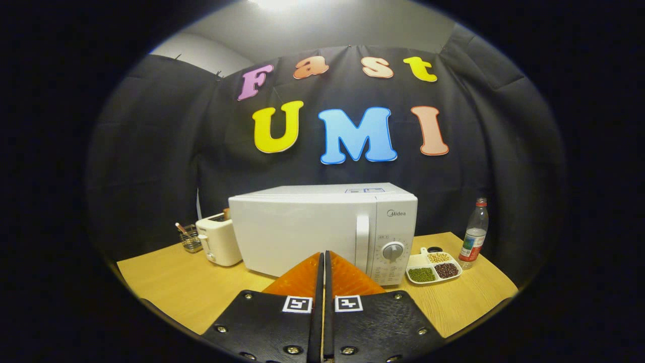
Query: The white toaster at (217, 239) vs the round dial at (393, 250): is the first one farther from the camera?
Result: Yes
Query: Find the distance between the white divided tray at (432, 267) and the camera. I need it in centimeters. Tell me briefly.
Result: Approximately 30.0cm.
Query: Need depth of pixel (314, 289) from the camera. I need it in centimeters. Answer in a sentence.
Result: The camera is 8.4cm from pixel (314, 289).
Query: Depth comparison between pixel (401, 283) and pixel (364, 114): which is farther? Tell me briefly.
Result: Probably pixel (364, 114).
Query: Camera distance of the white microwave at (322, 229)? I need it in centimeters. Tell me briefly.
Result: Depth: 28.2cm.
Query: Which is at a greater distance from the camera, the vertical handle at (362, 241) or pixel (448, 263)? Answer in a sentence.
Result: The more distant is pixel (448, 263).
Query: What is the depth value of pixel (218, 249)? I need it in centimeters. Tell me briefly.
Result: Close to 35.0cm.
Query: From where this photo was taken, how far away is pixel (316, 72)? I need it in centimeters. Tell me briefly.
Result: Roughly 74.2cm from the viewpoint.
